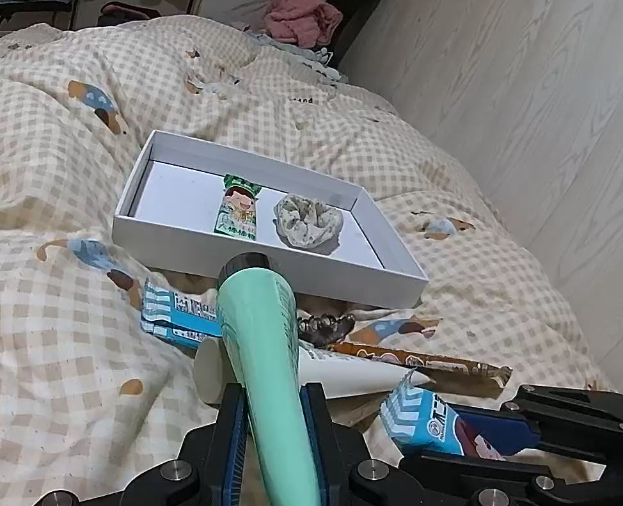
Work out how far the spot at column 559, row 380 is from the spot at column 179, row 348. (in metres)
0.310 metres
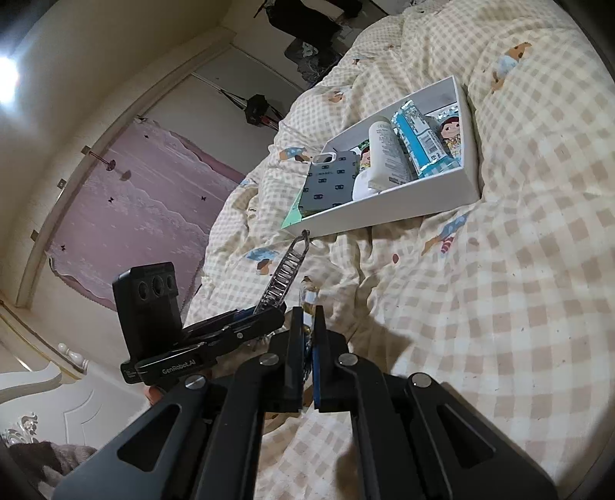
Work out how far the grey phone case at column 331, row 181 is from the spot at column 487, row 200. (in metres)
0.232 metres
